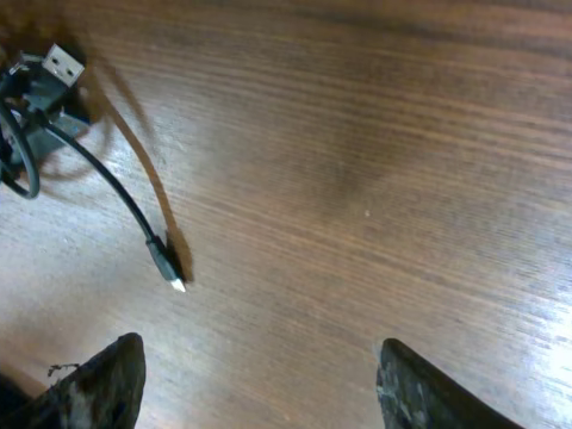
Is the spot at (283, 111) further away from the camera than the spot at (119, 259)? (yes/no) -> No.
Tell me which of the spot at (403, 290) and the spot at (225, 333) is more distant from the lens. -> spot at (225, 333)
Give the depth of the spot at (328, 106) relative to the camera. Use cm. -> 11.8
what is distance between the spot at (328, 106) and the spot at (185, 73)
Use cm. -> 5.2
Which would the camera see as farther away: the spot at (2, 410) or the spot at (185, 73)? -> spot at (2, 410)
